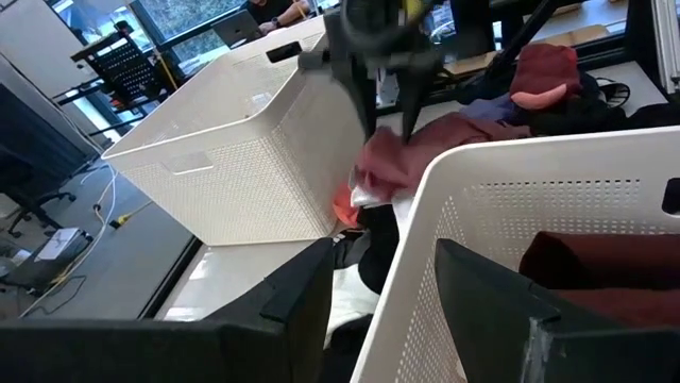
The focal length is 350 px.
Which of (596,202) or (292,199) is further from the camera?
(292,199)

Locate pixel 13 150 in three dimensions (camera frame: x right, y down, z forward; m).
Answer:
(-3.505, -0.468, 3.618)

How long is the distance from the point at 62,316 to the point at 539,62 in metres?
2.903

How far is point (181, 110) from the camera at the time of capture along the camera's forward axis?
2.023ft

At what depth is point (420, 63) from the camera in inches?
11.72

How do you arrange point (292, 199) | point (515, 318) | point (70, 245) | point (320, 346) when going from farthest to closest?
point (70, 245) > point (292, 199) > point (320, 346) > point (515, 318)

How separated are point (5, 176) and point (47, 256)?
1.345 m

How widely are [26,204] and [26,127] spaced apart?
106.4 centimetres

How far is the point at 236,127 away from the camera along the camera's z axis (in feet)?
1.191

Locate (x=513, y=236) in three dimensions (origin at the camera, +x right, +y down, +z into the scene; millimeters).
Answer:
(105, 26, 211)

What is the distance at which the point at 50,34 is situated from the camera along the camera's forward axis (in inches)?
133.04

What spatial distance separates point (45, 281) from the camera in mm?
2632

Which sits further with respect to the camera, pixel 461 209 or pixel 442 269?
pixel 461 209

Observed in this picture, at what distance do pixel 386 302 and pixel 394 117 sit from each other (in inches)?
23.25

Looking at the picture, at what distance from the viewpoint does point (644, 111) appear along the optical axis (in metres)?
0.421

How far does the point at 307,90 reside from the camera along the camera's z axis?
45.0cm

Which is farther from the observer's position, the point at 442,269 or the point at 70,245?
the point at 70,245

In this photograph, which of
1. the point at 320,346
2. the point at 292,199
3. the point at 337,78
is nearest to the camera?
the point at 320,346

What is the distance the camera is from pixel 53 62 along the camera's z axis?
11.628ft

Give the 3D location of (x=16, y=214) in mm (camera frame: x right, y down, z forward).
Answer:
(-3372, 203, 3513)

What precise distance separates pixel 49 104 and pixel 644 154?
5.133 meters

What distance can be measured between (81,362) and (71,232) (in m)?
3.632

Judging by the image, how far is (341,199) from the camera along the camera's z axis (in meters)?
0.510
